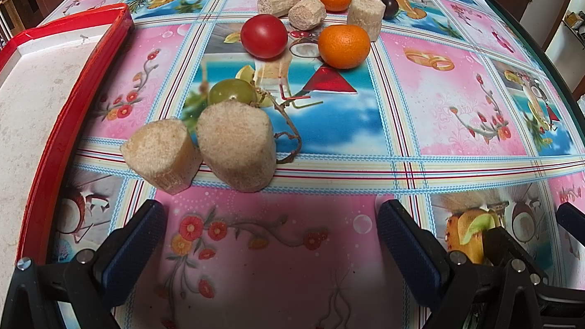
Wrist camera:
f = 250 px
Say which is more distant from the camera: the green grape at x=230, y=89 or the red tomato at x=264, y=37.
The red tomato.

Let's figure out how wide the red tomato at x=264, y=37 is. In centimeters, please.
~3 cm.

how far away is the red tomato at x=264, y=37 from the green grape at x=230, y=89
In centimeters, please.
~5 cm.

